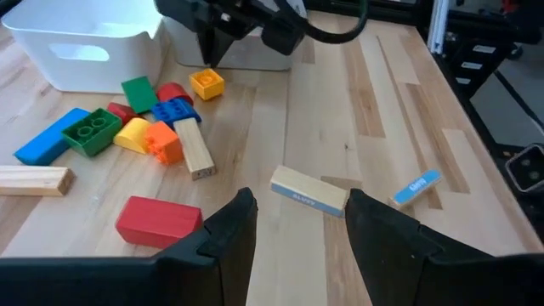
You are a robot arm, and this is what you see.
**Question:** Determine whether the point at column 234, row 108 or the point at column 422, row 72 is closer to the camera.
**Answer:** The point at column 234, row 108.

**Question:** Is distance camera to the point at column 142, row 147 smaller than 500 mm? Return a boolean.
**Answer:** True

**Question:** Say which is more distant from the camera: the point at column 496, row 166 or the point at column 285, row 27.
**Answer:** The point at column 496, row 166.

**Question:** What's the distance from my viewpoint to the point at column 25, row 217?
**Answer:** Roughly 237 mm.

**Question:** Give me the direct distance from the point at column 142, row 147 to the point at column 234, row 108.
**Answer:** Roughly 124 mm.

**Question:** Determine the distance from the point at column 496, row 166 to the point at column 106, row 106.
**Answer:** Roughly 494 mm.

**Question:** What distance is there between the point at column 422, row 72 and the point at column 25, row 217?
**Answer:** Roughly 568 mm.

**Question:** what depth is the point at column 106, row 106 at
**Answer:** Roughly 335 mm.

